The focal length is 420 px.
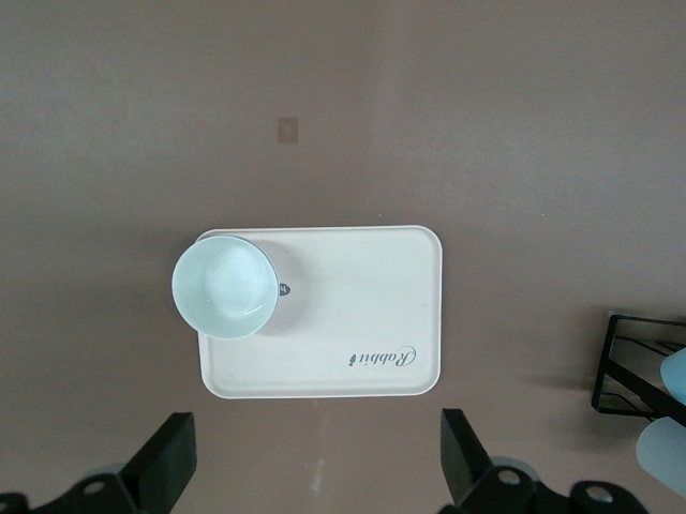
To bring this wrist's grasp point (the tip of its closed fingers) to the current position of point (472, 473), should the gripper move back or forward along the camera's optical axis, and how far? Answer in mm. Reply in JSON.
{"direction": "back", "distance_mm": 51}

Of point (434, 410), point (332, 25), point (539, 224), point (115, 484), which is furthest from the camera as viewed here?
point (434, 410)

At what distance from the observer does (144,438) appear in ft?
1.82

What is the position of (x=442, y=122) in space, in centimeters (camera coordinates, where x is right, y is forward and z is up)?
(11.3, 49.0, 16.5)

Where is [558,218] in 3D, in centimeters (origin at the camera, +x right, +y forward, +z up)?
(26.1, 50.8, 5.3)

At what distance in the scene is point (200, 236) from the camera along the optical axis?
508mm

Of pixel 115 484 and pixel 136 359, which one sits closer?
pixel 115 484

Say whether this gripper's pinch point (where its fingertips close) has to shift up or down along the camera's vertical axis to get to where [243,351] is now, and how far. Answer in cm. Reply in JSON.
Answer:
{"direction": "down", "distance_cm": 5.4}

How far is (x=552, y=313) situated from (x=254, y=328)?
0.37 meters

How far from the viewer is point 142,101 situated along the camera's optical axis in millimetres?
487

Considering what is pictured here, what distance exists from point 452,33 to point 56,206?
0.52 m

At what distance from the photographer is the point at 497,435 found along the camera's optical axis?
0.55 m

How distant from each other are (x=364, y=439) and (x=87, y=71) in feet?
1.88

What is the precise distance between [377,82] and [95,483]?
47.3 centimetres

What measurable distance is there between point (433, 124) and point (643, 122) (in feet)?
0.82

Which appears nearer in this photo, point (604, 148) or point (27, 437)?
point (604, 148)

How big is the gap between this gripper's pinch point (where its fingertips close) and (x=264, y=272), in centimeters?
34.6

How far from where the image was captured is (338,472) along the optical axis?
562mm

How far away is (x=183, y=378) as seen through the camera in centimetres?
54.2

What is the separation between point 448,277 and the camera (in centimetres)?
52.0

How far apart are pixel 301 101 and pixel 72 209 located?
0.31 m

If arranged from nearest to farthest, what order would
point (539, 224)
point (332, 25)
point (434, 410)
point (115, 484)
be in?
point (115, 484) < point (332, 25) < point (539, 224) < point (434, 410)

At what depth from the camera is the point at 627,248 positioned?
513mm

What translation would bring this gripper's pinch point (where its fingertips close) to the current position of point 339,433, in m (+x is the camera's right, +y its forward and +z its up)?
(0.001, 0.389, -0.167)

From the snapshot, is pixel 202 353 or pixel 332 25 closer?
pixel 332 25

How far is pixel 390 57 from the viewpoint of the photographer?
479 millimetres

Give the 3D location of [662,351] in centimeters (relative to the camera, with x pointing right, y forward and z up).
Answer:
(40.9, 53.2, -11.6)
